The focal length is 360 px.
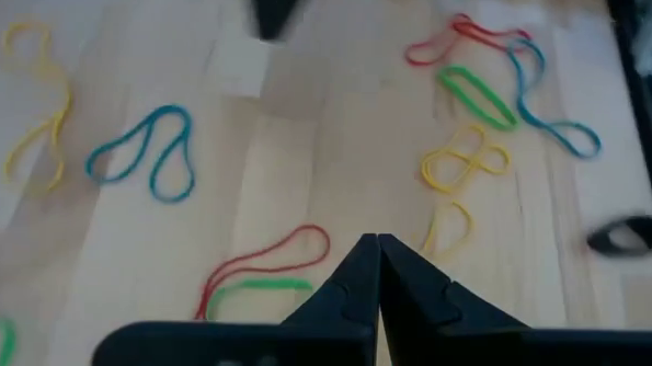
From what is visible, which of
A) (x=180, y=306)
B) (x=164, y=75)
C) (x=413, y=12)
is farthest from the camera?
(x=413, y=12)

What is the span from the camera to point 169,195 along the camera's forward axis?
0.242 metres

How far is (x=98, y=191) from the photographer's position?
23.9 cm

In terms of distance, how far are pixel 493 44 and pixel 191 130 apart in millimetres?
270

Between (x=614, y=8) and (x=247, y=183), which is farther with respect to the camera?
(x=614, y=8)

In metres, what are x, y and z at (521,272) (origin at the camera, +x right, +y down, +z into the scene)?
(0.138, 0.063, 0.246)

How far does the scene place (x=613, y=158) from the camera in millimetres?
288

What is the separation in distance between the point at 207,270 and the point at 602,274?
0.279 meters

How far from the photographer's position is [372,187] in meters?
0.258

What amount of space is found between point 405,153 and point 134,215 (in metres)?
0.196

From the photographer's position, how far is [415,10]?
0.323 metres

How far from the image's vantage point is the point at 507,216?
26.0 centimetres

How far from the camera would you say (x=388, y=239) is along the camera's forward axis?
10.1 cm

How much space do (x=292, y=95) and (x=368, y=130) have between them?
66 millimetres

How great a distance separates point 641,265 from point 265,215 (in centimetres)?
28.0

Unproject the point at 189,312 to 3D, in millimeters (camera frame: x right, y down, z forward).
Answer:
(-84, 80, 218)

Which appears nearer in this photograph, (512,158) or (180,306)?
(180,306)

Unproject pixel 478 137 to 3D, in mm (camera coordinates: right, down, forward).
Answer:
(122, -36, 281)

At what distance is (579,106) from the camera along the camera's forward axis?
303mm

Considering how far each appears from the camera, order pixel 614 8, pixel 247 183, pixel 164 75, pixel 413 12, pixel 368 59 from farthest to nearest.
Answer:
pixel 614 8 → pixel 413 12 → pixel 368 59 → pixel 164 75 → pixel 247 183

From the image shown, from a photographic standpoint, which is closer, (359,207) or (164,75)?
(359,207)

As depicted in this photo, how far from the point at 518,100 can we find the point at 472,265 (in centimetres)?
15.1

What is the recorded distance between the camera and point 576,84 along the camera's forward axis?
1.021 feet
